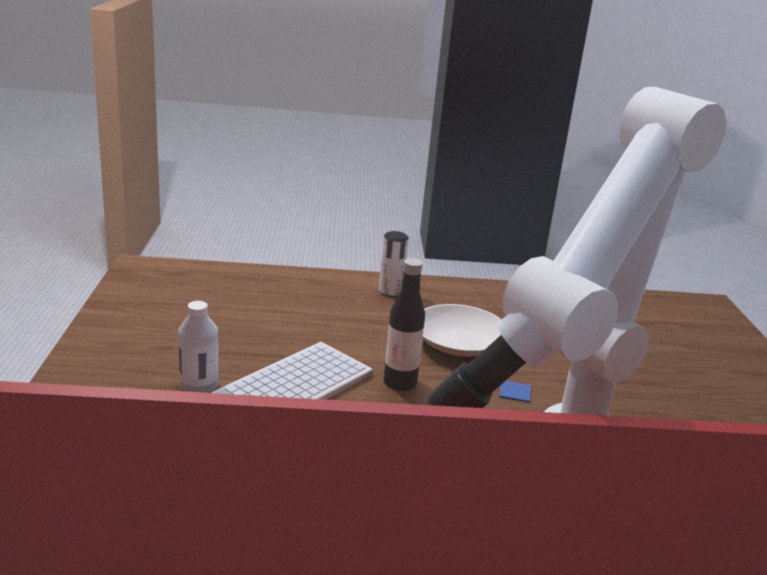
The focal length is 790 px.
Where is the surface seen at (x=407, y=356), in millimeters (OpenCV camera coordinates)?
(41, 117, 1345)

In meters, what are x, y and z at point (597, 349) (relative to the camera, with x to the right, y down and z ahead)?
(0.259, 0.075, 0.961)

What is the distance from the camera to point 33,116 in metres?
5.035

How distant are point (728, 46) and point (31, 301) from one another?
12.105ft

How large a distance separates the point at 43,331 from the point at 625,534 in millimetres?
2228

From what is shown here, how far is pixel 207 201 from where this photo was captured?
390.3cm

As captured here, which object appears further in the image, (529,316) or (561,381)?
(561,381)

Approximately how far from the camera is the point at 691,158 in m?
1.057

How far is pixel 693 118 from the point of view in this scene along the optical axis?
1024mm

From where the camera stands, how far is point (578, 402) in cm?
121.8

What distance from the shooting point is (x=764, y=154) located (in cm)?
420.7

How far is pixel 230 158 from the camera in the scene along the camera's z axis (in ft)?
15.016

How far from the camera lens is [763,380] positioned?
151.4cm

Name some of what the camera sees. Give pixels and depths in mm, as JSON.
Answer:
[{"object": "can", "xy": [392, 262], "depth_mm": 1667}]

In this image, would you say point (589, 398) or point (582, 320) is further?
point (589, 398)

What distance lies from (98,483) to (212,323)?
0.436 metres

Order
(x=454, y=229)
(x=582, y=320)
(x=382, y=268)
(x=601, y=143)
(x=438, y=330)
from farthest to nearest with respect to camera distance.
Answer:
1. (x=601, y=143)
2. (x=454, y=229)
3. (x=382, y=268)
4. (x=438, y=330)
5. (x=582, y=320)

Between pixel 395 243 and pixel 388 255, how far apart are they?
0.101ft
